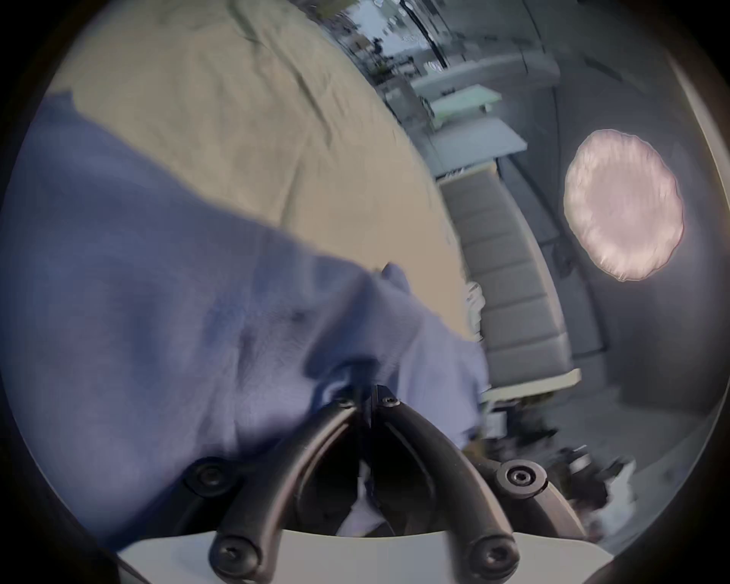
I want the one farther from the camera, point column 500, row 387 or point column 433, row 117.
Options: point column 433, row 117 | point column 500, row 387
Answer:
point column 433, row 117
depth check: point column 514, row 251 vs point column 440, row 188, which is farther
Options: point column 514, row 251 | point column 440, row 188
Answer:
point column 440, row 188
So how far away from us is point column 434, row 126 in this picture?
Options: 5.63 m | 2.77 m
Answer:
2.77 m
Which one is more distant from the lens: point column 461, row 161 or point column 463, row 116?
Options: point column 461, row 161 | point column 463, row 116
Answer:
point column 463, row 116
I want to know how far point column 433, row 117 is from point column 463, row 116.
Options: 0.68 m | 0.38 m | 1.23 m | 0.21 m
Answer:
0.68 m
